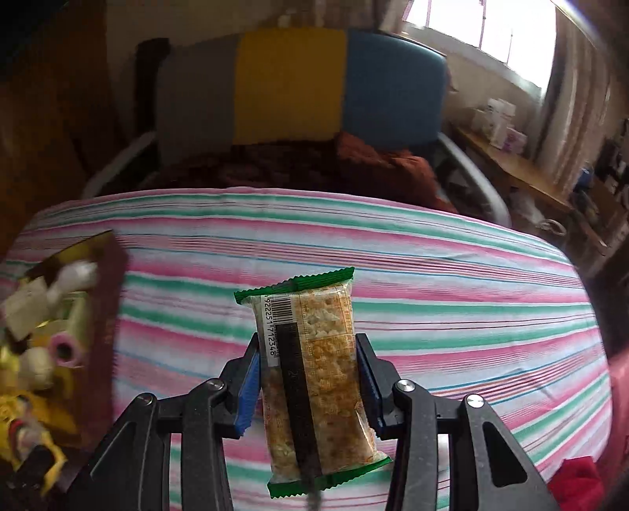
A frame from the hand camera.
Out of the spot at (282, 135) and the spot at (111, 285), which one is the farther away?
Answer: The spot at (282, 135)
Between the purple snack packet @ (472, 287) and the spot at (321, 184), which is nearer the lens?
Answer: Can't see any purple snack packet
